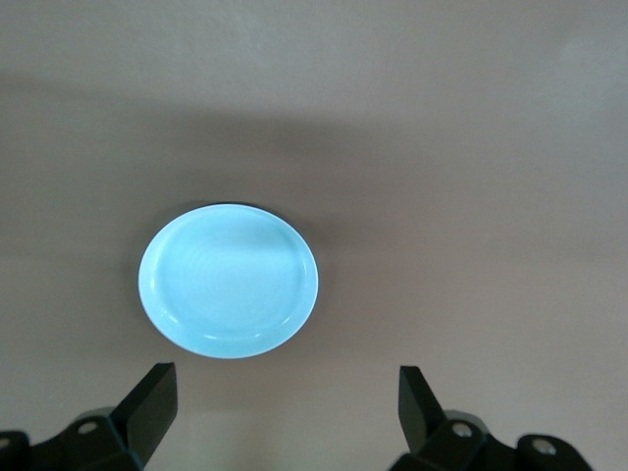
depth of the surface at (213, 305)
Roughly 42.8 centimetres.

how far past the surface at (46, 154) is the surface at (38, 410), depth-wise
Roughly 9.7 centimetres.

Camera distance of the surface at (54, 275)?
Roughly 39.2 centimetres.

